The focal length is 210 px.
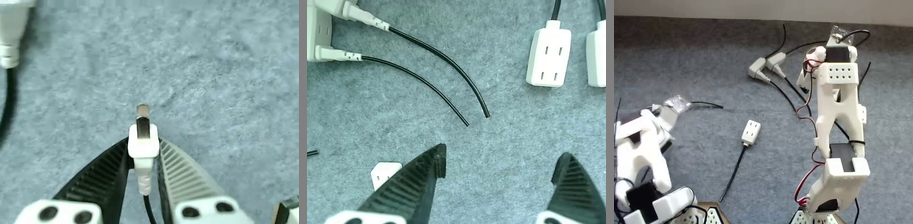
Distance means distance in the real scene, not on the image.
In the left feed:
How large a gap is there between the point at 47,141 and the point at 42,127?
1.1 cm

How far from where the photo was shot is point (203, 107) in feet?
0.417

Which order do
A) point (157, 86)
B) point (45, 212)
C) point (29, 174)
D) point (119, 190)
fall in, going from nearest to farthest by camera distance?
point (45, 212), point (119, 190), point (157, 86), point (29, 174)

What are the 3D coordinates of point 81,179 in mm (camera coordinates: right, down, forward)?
(-29, 29, 92)

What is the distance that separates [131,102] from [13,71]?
69 mm

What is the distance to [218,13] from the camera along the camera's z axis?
0.104m

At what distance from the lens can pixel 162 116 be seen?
13.1cm

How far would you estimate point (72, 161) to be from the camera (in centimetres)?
14.9

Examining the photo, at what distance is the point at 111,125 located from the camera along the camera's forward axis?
0.135 meters

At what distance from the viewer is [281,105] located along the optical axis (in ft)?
0.410

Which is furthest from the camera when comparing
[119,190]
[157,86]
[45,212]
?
[157,86]

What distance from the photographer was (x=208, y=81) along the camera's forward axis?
12.0 centimetres

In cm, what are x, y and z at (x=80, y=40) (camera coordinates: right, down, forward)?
(-3.6, -3.8, 11.1)

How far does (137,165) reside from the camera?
0.118 meters

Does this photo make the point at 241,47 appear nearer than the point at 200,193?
No

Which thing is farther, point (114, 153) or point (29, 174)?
point (29, 174)

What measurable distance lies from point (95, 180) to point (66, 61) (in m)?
0.066

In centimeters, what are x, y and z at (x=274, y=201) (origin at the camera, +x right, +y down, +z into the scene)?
(9.4, 6.7, 15.9)

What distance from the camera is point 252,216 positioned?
166 millimetres

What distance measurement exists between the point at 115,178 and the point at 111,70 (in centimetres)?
5.8

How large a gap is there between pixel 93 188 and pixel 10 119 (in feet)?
0.282

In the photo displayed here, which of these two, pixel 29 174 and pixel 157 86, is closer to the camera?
pixel 157 86
